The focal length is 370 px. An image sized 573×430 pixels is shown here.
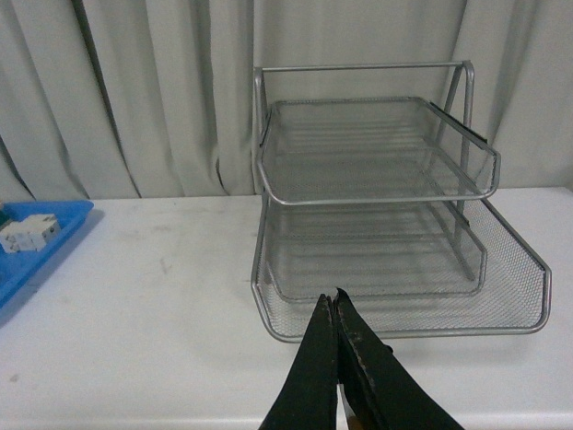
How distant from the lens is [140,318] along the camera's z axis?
46.6 centimetres

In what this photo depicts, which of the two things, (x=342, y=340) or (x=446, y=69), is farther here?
(x=446, y=69)

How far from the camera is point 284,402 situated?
63 mm

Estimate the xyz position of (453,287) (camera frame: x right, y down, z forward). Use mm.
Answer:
(224, 97, 487)

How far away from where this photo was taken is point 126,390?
1.238ft

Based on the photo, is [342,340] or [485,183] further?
[485,183]

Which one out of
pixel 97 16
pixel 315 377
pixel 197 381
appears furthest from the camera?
pixel 97 16

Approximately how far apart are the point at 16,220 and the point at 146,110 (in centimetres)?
32.6

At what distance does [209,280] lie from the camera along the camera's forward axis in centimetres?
52.4

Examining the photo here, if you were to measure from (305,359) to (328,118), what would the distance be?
624 millimetres

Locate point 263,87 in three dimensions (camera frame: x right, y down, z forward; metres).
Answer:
(-0.033, -0.181, 0.520)

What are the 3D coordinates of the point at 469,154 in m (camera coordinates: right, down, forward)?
(0.232, -0.077, 0.463)

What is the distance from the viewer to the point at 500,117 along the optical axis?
0.64 metres

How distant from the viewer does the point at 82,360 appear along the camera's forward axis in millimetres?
412

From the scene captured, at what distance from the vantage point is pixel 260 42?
1.859ft

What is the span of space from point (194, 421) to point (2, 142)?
657 mm

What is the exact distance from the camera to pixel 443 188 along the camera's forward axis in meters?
0.52

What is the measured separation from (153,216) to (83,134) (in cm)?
19.3

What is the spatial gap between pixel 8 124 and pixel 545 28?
0.91m

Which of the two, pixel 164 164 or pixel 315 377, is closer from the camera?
pixel 315 377

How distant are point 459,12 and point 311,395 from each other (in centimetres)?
66.4

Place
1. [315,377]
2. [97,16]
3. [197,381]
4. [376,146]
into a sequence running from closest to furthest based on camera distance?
[315,377]
[197,381]
[97,16]
[376,146]

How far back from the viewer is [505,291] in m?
0.36
